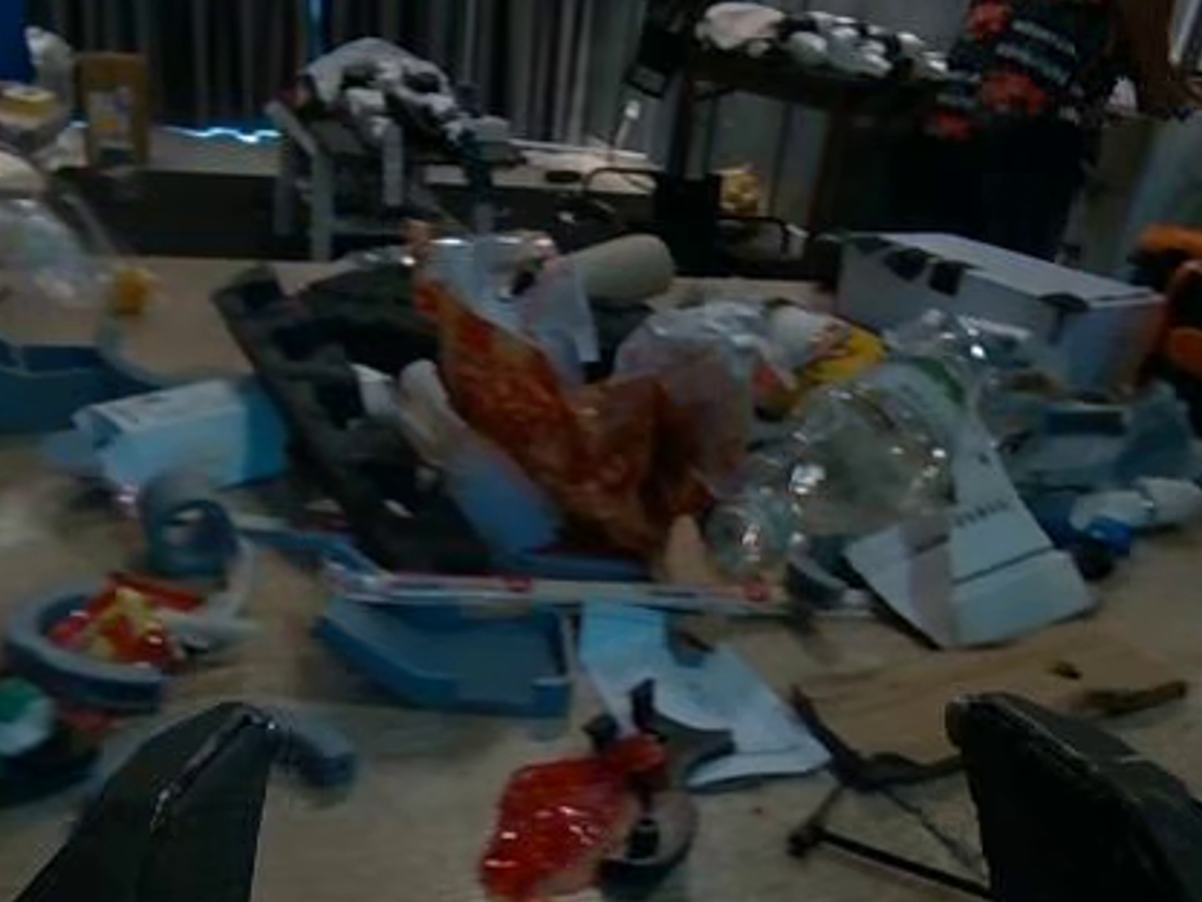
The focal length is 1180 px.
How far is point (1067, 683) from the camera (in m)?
0.410
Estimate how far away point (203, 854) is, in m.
0.090
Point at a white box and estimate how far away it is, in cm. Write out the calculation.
Pixel: (1102, 322)
Edge pixels: (841, 264), (1145, 346)
Span in pixels = √((1145 − 841)² + (346 − 264)²) = 315 px
Actual span ≈ 20.0 cm
Depth = focal length × actual span / span in pixels = 1180 × 20.0 / 315 = 74.9 cm
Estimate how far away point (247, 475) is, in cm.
49.0
